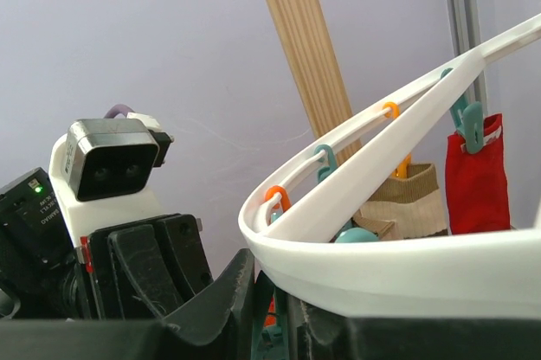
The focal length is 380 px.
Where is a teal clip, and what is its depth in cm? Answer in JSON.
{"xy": [466, 112], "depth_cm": 22.0}
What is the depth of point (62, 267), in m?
0.257
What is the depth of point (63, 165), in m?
0.201
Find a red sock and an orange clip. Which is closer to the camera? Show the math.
Red sock: pixel (476, 183), depth ≈ 23.7 cm
Orange clip: pixel (274, 189), depth ≈ 18.9 cm
Depths: 18.9 < 23.7
Closer: orange clip
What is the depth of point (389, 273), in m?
0.076
